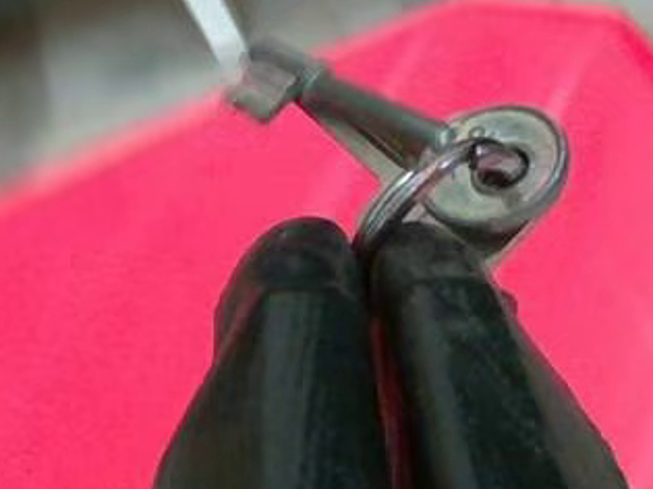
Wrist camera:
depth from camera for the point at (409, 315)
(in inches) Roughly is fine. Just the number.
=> 3
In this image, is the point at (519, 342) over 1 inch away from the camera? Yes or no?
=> Yes.
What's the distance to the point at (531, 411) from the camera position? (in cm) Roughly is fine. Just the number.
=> 6
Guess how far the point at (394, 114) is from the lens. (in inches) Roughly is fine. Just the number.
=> 4
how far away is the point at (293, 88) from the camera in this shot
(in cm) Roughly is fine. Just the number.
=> 11
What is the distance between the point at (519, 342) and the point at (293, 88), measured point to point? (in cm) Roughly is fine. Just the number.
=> 5
